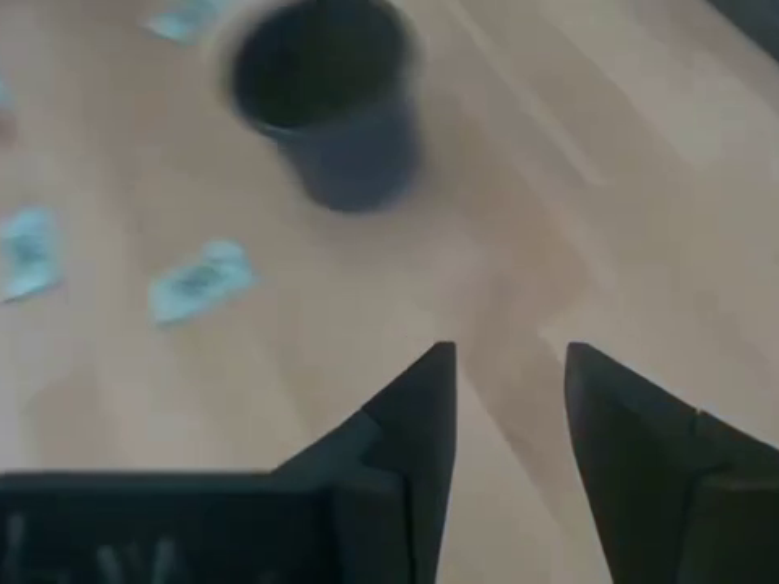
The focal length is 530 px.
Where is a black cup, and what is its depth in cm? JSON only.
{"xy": [320, 67], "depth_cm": 31.9}
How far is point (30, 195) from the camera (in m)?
0.361
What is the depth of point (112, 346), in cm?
31.6
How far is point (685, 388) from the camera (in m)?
0.283
